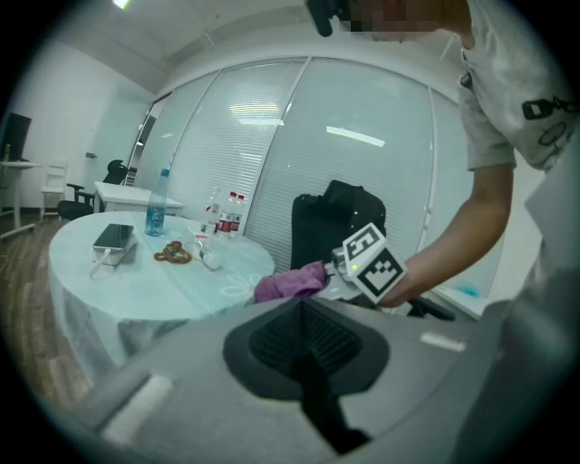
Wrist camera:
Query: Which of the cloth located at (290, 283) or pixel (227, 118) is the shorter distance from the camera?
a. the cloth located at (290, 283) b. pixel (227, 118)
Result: a. the cloth located at (290, 283)
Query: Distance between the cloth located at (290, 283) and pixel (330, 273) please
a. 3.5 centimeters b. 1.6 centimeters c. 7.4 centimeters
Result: c. 7.4 centimeters
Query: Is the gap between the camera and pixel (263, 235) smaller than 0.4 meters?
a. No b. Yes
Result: a. No
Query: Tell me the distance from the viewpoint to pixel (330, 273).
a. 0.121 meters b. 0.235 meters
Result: b. 0.235 meters
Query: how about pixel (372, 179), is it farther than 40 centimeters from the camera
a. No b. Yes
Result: b. Yes
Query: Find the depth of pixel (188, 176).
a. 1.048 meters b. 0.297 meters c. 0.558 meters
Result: a. 1.048 meters
